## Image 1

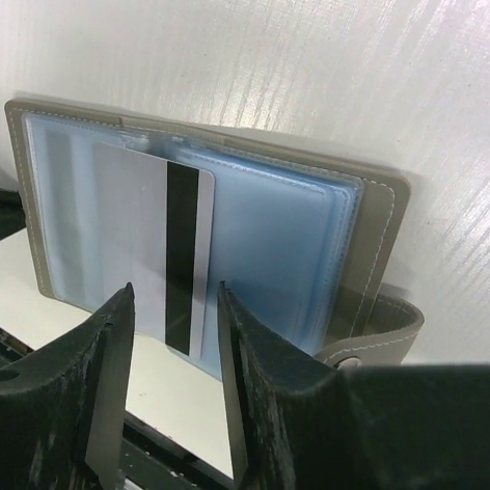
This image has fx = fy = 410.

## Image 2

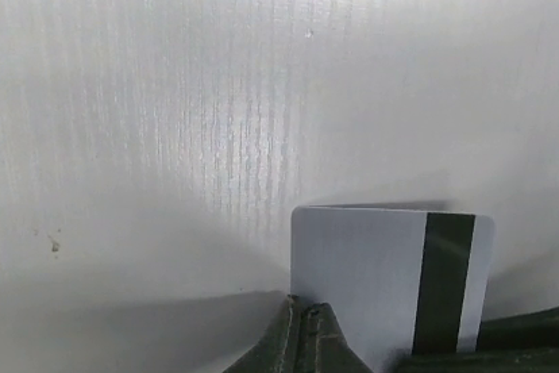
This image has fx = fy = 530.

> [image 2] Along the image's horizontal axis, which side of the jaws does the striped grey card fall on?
Right
